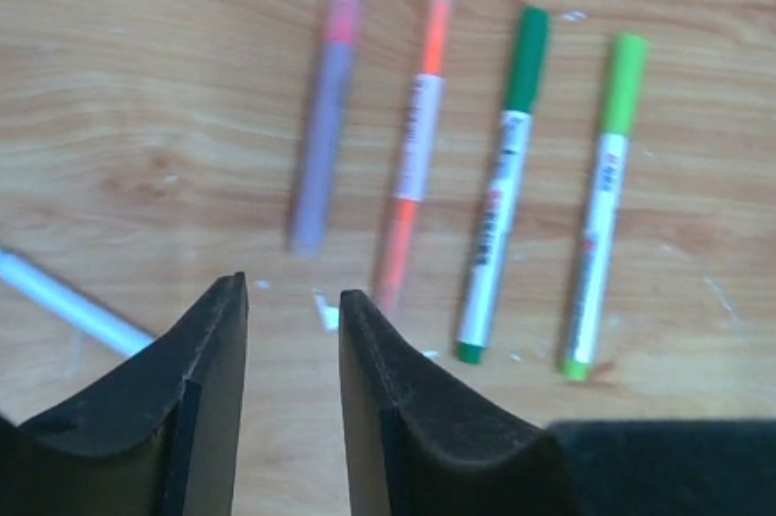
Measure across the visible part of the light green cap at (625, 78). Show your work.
Real span ≈ 4.2 cm
Opposite edges: (617, 134), (632, 34)
Span in pixels = √((632 − 617)² + (134 − 34)²) = 101 px
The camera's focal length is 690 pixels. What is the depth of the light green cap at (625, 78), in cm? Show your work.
Distance from the camera = focal length × real span / span in pixels = 690 × 4.2 / 101 = 28.7 cm
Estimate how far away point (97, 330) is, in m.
0.236
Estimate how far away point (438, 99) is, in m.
0.262
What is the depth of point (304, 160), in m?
0.252
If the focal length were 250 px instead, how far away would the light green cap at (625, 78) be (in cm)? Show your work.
Distance from the camera = focal length × real span / span in pixels = 250 × 4.2 / 101 = 10.4 cm
